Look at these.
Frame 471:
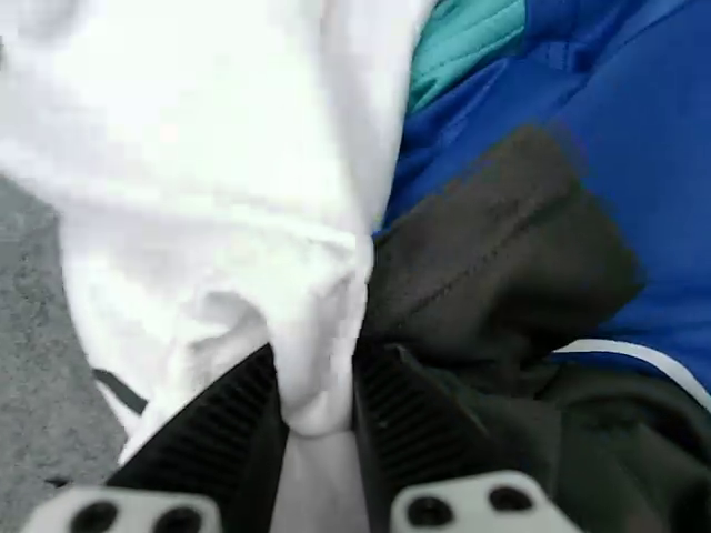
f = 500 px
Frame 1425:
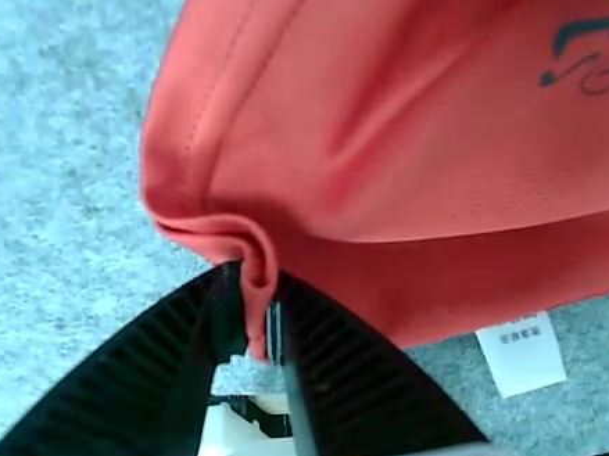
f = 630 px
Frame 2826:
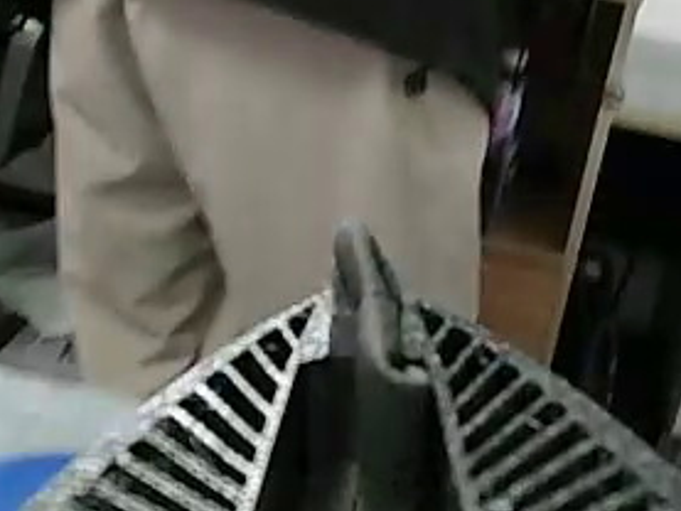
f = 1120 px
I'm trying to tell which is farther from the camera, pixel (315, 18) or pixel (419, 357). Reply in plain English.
Pixel (315, 18) is the more distant one.
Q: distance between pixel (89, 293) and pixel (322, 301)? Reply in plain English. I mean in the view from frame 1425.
My estimate is 6.8 cm.
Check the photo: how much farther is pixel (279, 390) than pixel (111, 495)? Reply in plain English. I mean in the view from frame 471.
My estimate is 4.1 cm.
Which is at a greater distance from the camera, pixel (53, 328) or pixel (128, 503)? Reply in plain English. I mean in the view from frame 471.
Pixel (53, 328) sits farther back.
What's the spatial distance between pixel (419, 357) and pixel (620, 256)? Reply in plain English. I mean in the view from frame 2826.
Estimated: 150.5 cm.
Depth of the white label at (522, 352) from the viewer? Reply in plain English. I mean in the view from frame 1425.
I'd estimate 18.3 cm.
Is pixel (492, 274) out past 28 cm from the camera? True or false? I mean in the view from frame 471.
False.
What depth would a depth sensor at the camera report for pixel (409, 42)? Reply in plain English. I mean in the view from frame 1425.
11.0 cm, roughly.
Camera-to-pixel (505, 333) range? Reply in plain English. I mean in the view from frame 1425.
Approximately 17.7 cm.
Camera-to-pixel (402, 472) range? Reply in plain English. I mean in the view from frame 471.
8.1 cm from the camera.
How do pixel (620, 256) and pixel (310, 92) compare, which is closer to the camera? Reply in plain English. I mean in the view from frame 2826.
Pixel (310, 92) is closer to the camera.
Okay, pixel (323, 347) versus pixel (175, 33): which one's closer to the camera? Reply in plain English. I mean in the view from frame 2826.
Pixel (323, 347) is the nearer one.
